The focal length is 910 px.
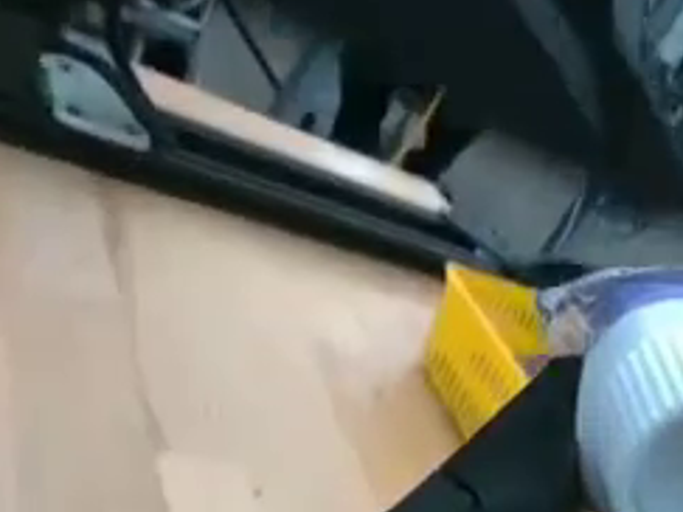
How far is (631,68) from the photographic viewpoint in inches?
7.32

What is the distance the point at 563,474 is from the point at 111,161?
47.5 centimetres

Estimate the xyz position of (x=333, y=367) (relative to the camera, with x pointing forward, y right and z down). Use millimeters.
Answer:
(472, -1, 56)

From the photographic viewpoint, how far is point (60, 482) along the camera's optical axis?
327mm

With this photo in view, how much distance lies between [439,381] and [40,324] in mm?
203

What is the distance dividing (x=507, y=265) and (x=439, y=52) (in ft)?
1.826

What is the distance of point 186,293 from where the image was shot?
1.517 feet

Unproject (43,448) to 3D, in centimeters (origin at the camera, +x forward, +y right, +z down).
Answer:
(33.7, -9.6, 6.5)

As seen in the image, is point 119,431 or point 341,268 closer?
point 119,431

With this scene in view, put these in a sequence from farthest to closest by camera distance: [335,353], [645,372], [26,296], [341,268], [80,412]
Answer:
1. [341,268]
2. [335,353]
3. [26,296]
4. [80,412]
5. [645,372]

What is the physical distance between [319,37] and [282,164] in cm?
47.8

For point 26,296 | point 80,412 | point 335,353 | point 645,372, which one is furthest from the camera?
point 335,353

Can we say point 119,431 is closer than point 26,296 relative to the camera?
Yes

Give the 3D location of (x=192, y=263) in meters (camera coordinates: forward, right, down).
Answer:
(0.491, -0.071, 0.003)

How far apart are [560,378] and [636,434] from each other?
2.6 centimetres

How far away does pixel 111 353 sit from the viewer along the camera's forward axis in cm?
39.8

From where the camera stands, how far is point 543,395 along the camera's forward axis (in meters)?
0.089

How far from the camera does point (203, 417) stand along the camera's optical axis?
1.278 ft

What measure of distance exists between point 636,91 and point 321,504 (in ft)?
0.806

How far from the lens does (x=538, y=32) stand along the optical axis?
125 mm

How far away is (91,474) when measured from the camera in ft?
1.104

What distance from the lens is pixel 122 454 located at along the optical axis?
0.350m
